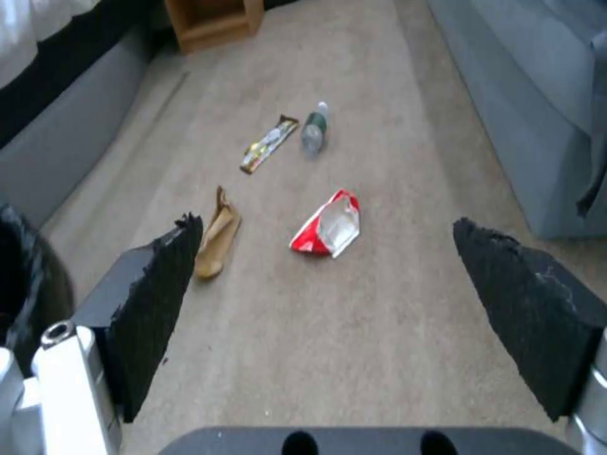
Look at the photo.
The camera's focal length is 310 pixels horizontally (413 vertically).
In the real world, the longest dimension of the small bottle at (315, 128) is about 0.143 m.
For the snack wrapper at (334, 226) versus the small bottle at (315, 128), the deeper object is the small bottle.
